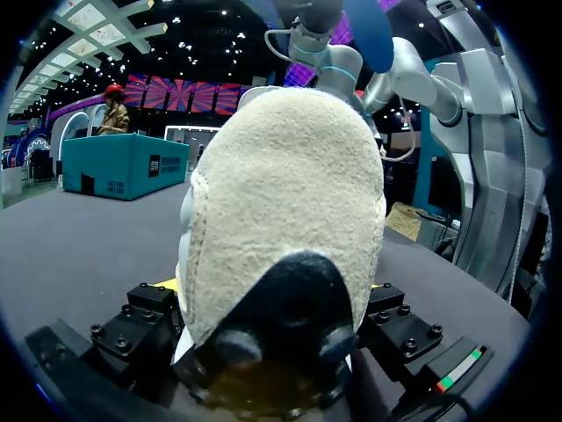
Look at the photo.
What's the camera's distance to the spot at (x=140, y=207), in inches?
11.1 in
I'd like to know the distance between the spot at (x=145, y=114) and the spot at (x=137, y=108). Measure in inches.
17.2 in
What is the distance between the camera and the spot at (x=137, y=108), in inches?
155.9 in
depth from camera for the spot at (x=282, y=314)
Measure in inches.
1.7 in
The spot at (x=341, y=65) — depth, in inches?
12.5 in
What is the distance between the camera and the spot at (x=173, y=243), in inches?
7.4 in
Seen from the camera, which is farther off, the spot at (x=119, y=214) or the spot at (x=145, y=114)?
the spot at (x=145, y=114)
